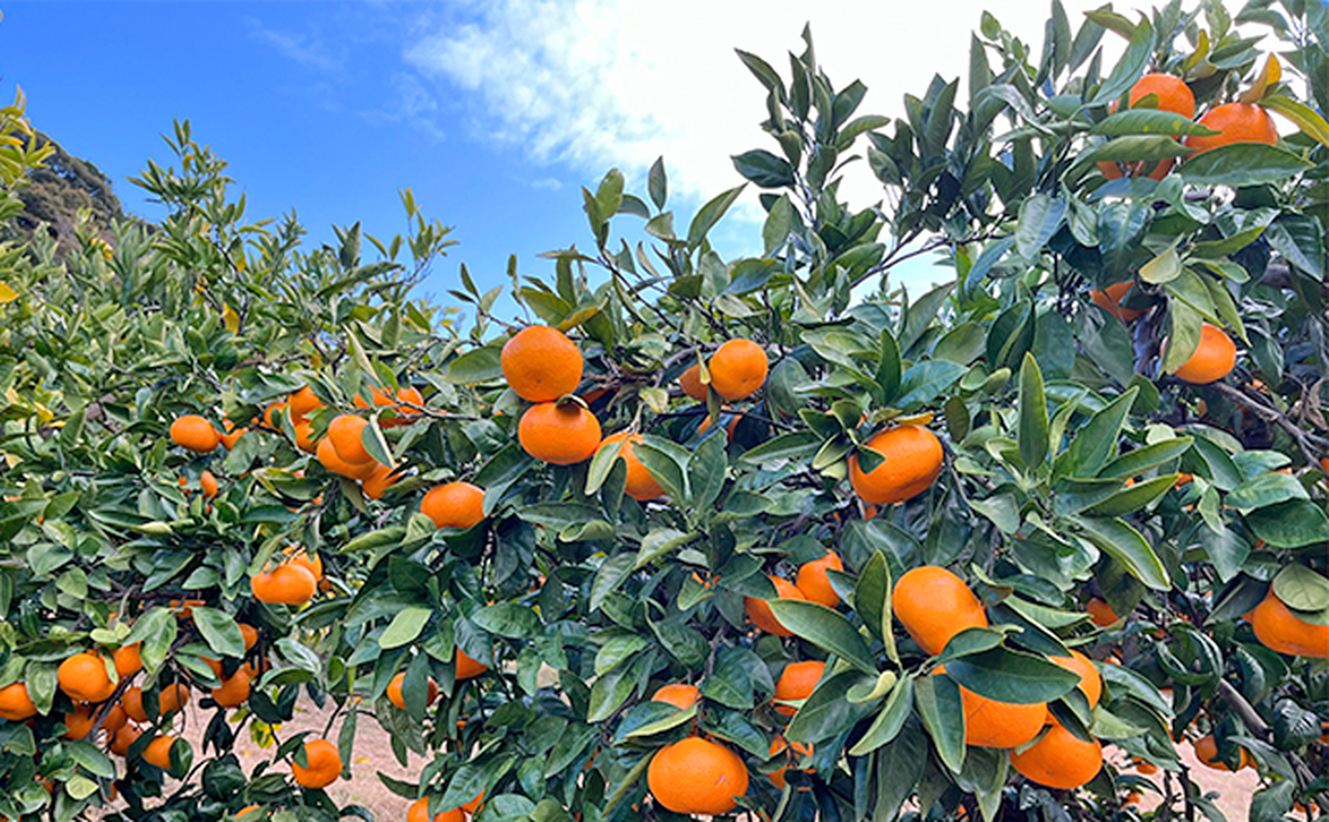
The real width of the orange fruit at (897, 465) is roughly 65 millimetres.
The orange fruit at (897, 465) has a depth from the camera of 564 millimetres.
The ripe mandarin orange at (696, 777) is approximately 67 millimetres in width.
Lengthwise, the green leaf at (1243, 165) comes in at around 97 millimetres.
Measured from the camera, the green leaf at (1243, 165) is 633 millimetres away.
